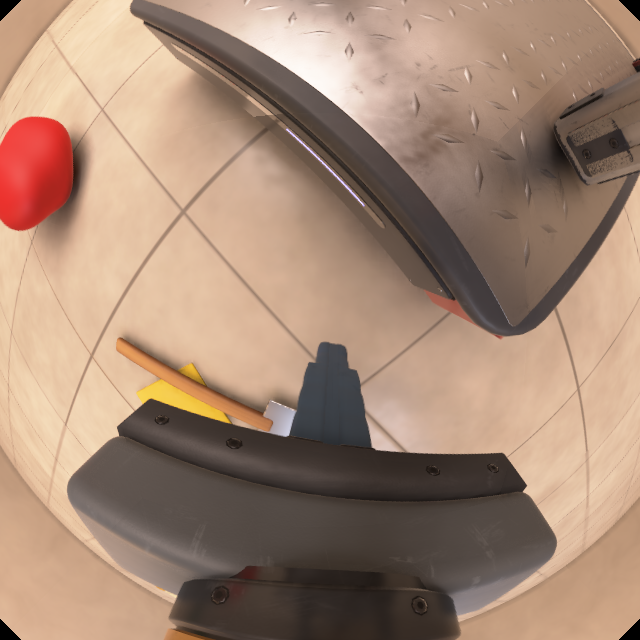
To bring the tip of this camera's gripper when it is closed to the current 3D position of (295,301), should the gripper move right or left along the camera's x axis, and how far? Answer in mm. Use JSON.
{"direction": "left", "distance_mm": 40}

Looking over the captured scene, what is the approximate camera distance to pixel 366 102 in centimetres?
11.2

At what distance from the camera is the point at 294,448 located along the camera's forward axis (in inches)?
2.71

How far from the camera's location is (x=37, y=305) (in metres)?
0.369

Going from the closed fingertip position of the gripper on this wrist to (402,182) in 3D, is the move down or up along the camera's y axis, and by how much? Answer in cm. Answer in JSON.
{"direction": "up", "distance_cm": 10.3}

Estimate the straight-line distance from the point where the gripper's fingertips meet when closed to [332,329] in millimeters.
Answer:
137

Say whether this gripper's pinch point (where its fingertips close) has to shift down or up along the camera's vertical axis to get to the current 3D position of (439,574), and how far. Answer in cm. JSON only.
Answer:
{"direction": "down", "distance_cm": 2.2}

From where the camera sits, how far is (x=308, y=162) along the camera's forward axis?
0.210m

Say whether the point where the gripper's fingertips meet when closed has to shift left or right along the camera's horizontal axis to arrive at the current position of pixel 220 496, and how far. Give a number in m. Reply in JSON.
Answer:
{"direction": "left", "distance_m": 0.030}

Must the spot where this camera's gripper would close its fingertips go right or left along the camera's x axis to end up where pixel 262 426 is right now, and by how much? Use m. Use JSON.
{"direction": "left", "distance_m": 0.093}

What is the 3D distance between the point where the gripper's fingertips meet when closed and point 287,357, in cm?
15.9

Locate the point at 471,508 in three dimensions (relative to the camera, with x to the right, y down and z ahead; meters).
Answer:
(0.040, 0.049, 0.048)

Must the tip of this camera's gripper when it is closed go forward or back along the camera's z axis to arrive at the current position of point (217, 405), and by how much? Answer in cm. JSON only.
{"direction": "forward", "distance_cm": 15.3}

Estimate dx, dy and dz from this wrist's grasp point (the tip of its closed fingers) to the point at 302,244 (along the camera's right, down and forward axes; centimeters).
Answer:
(-3.0, -12.3, 11.2)

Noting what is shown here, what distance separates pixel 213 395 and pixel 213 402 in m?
0.012

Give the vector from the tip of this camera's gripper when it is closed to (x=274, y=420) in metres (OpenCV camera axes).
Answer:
(-0.075, 0.117, 0.156)

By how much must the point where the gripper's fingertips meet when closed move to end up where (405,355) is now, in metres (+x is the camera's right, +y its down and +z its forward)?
(0.108, 0.019, 0.139)

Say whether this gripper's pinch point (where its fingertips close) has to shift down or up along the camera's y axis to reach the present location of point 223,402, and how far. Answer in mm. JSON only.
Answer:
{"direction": "down", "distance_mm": 92}

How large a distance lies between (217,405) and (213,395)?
17 mm

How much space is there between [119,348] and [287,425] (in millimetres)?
307
